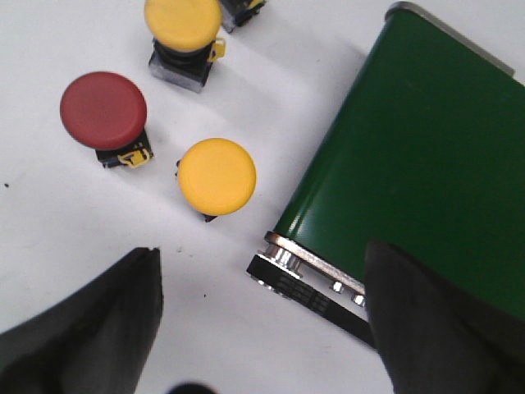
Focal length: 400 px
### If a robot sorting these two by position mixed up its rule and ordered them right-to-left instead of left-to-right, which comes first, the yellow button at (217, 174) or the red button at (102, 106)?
the yellow button

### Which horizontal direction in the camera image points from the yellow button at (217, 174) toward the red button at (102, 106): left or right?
left

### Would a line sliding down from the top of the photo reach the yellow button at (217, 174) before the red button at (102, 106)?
no

